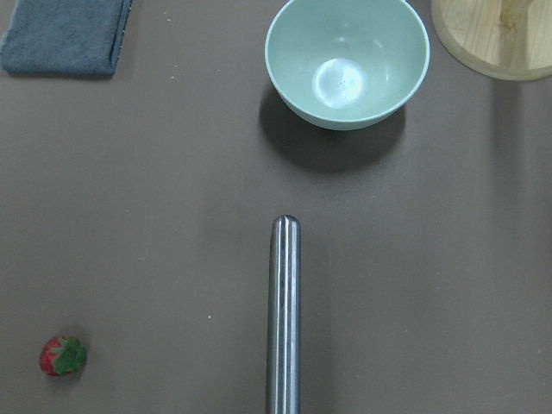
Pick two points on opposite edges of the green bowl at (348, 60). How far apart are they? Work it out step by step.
Actual size ≈ 12.9 cm
Edge pixels: (266, 65), (427, 65)
Apparent size = 427 - 266 = 161 px
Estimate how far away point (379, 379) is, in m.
0.315
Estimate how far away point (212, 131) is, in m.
0.379
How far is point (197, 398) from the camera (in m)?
0.320
